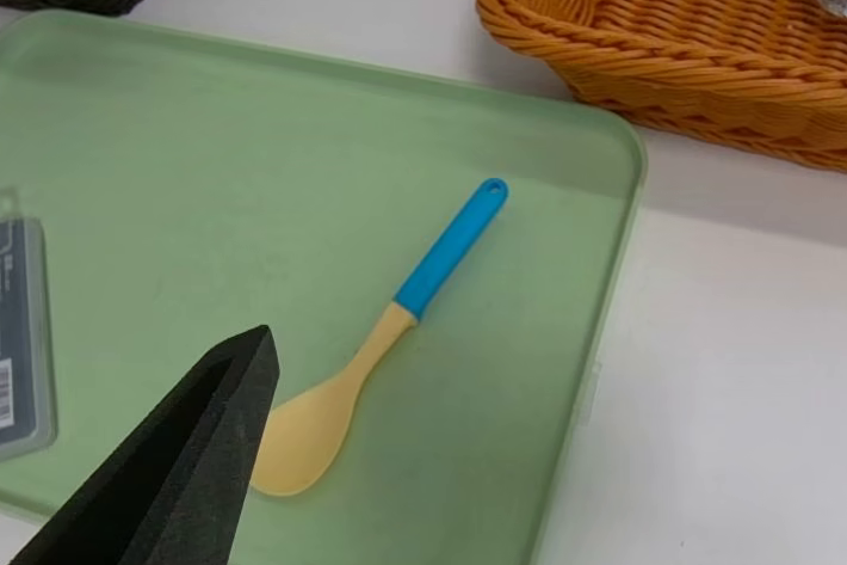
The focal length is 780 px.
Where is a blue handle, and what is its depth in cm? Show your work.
Pixel: (467, 225)
Endpoints: (406, 308), (499, 180)
Size in pixels = √((499 − 406)² + (308 − 180)²) = 158 px
True size ≈ 7.7 cm
Depth = focal length × true size / size in pixels = 780 × 7.7 / 158 = 38.0 cm
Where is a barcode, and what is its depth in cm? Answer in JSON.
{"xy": [0, 370], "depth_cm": 36.3}
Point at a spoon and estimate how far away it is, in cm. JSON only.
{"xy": [308, 422], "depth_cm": 34.9}
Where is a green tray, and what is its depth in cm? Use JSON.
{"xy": [243, 177], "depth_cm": 40.6}
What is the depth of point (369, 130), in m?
0.409
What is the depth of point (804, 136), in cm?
35.6
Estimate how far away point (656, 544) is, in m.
0.324
